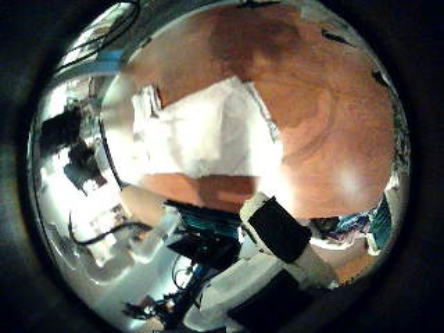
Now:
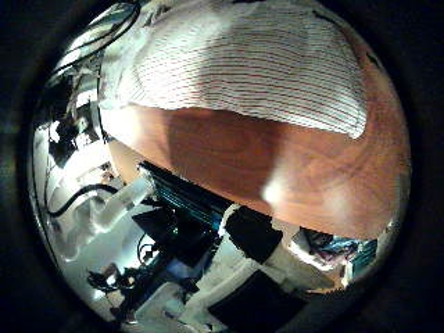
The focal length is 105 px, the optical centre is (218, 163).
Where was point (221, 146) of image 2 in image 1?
[224, 187]
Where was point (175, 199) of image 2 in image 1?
[200, 223]
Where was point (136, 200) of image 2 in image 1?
[169, 231]
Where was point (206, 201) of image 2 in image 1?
[224, 219]
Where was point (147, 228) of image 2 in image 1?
[182, 251]
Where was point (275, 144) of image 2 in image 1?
[249, 181]
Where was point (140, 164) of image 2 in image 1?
[165, 203]
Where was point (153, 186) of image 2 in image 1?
[180, 218]
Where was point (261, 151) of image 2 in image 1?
[244, 186]
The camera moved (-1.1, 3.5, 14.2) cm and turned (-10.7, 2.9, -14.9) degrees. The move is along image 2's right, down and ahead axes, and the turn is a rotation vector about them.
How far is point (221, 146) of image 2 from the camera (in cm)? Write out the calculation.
Same point in image 1: (224, 187)
Lens distortion: small
Corrected for the turn = (224, 187) rotated by (10.7, -2.9, 14.9) degrees = (215, 167)
Shift in y = 167 − 146 = 21 px
Pixels from centre = 167 − 163 = 4 px
Depth = (focal length × move down − pixels from centre × move ahead) / shift = (105 × 3.5 − 4 × 14.2) / 21 = (367.5 − 56.8) / 21 = 310.7 / 21 = 14.8 cm
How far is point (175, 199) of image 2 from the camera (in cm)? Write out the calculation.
Same point in image 1: (200, 223)
Lens distortion: too large to triangulate
Estimated depth ≈ 39.4 cm
